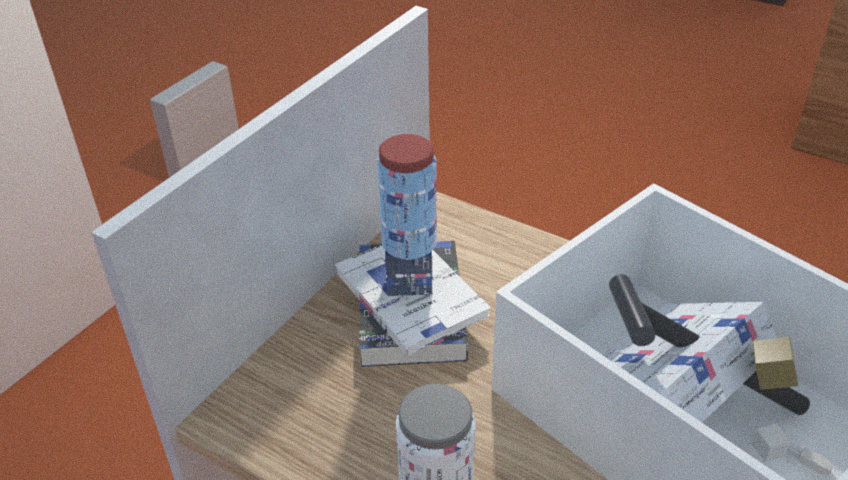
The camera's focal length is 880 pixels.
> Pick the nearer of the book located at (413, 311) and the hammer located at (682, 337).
hammer
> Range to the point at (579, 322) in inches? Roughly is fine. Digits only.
46
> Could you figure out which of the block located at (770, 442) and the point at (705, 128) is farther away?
point at (705, 128)
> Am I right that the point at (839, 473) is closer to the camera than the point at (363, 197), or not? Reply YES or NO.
YES
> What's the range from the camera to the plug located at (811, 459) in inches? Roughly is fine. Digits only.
40
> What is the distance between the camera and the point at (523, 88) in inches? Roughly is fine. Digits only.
129
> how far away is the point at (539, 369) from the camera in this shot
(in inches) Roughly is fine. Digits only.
40
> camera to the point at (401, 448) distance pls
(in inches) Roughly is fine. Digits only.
36
